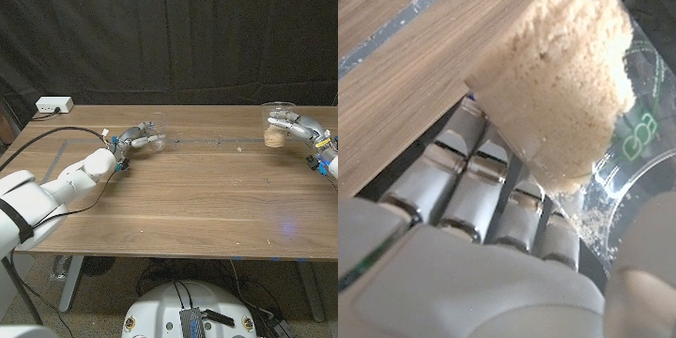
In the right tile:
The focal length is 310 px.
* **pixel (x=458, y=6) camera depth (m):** 0.329
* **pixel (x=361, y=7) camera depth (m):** 0.237
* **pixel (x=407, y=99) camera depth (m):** 0.399
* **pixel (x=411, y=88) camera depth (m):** 0.387
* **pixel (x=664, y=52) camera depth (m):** 0.601
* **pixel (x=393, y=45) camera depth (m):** 0.298
